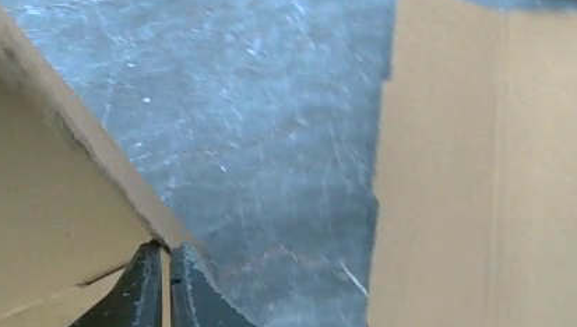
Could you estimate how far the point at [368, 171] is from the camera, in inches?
12.2 inches
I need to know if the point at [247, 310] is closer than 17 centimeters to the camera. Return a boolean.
False
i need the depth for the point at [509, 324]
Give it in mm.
274 millimeters
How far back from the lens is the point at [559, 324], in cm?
27.4 centimeters
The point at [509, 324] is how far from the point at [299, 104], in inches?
5.6 inches
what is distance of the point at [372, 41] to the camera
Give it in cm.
33.6 centimeters
